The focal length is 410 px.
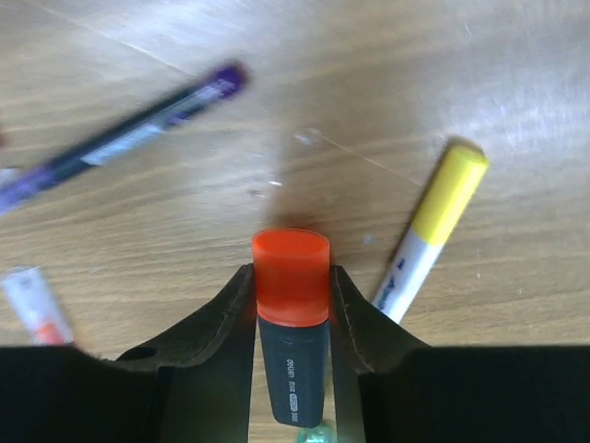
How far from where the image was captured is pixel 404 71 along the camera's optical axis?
0.378ft

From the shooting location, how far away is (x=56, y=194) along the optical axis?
0.524ft

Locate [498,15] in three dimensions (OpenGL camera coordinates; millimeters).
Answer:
(53, 54, -104)

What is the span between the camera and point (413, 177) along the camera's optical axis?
0.132 m

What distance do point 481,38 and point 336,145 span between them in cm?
5.0

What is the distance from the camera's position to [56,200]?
0.530ft

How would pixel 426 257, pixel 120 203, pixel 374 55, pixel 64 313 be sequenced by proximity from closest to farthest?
pixel 374 55
pixel 426 257
pixel 120 203
pixel 64 313

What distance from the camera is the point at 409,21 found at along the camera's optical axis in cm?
10.8

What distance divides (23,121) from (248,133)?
0.265 ft

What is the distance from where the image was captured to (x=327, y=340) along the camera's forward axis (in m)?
0.148

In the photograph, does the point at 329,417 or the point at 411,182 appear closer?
the point at 411,182

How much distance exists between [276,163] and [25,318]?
0.145 m

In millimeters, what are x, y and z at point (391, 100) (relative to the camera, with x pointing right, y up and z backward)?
(29, 36, -120)

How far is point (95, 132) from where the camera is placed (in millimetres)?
142

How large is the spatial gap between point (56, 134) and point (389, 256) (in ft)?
0.413

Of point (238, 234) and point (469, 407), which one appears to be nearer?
point (469, 407)

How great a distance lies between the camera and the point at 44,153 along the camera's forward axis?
0.151m

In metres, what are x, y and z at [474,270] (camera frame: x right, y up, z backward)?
(0.066, -0.018, -0.147)

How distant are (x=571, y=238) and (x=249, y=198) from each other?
4.37 inches

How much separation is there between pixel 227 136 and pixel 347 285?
62mm

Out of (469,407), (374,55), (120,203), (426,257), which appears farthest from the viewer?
(120,203)

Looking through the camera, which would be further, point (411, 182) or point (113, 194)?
point (113, 194)

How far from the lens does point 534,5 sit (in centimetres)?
10.1
